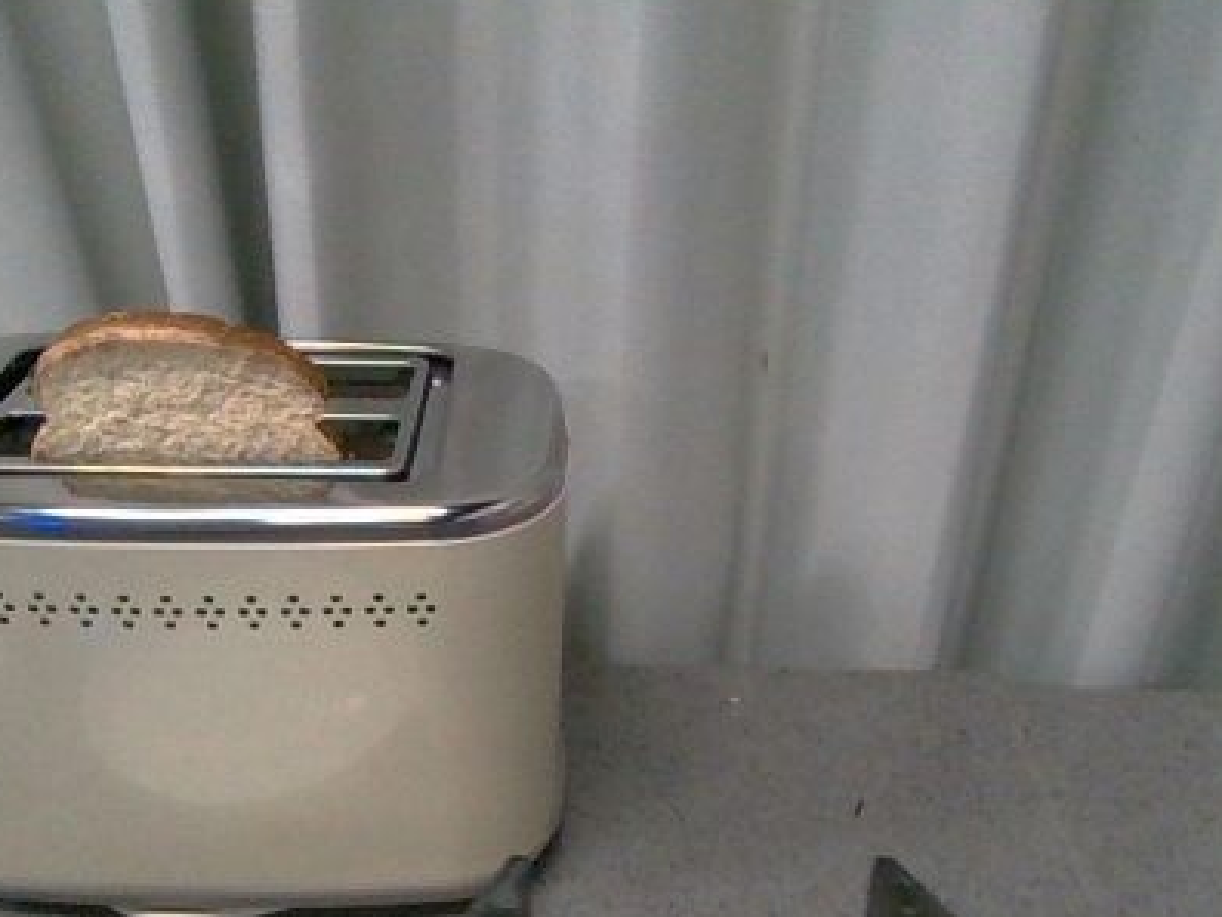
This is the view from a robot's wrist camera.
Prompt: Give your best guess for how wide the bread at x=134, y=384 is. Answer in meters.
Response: 0.050 meters

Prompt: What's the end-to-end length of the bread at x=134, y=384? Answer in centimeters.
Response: 9.8 centimeters

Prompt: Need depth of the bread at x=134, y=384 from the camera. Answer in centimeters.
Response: 39.5 centimeters

